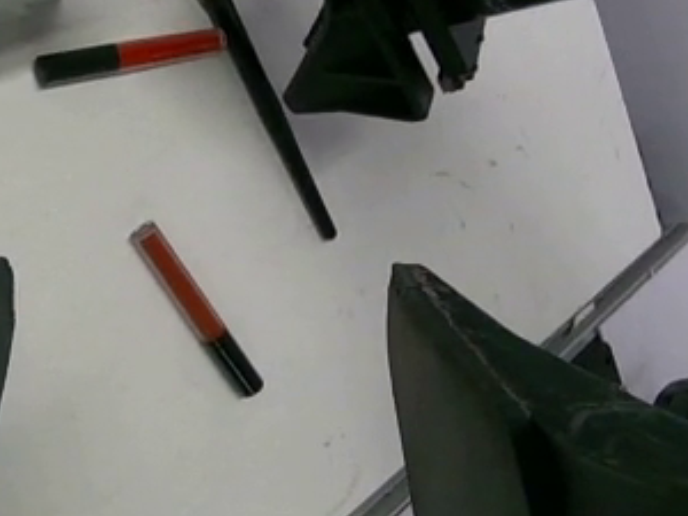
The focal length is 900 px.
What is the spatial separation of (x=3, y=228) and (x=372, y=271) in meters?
0.227

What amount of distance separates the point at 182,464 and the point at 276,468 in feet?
0.194

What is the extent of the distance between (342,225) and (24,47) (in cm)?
20.9

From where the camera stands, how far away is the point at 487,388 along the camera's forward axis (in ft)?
0.313

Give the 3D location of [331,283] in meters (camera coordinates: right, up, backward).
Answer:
(-0.008, -0.013, -0.511)

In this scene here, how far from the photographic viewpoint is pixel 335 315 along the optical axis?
51.2cm

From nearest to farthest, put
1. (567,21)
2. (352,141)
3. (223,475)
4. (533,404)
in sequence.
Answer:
1. (533,404)
2. (223,475)
3. (352,141)
4. (567,21)

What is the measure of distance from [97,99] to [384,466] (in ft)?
0.881

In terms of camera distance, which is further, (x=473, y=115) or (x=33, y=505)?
(x=473, y=115)

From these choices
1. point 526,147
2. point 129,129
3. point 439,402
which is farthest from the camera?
point 526,147

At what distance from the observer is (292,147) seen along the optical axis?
1.580 ft

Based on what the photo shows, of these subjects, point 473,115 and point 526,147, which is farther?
point 526,147

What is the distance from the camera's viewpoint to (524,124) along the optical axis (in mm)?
643

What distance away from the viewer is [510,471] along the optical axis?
0.287 ft

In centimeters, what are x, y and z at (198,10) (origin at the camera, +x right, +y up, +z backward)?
(-7.5, 12.8, -45.2)

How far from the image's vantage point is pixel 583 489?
7.0 centimetres

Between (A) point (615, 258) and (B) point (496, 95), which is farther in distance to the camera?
(A) point (615, 258)

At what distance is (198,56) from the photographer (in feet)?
1.465

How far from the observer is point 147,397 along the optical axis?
426 mm

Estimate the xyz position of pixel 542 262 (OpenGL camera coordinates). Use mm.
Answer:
(136, -2, -652)

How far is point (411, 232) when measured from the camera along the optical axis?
1.830ft

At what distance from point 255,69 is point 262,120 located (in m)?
0.028

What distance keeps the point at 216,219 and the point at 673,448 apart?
0.390 metres
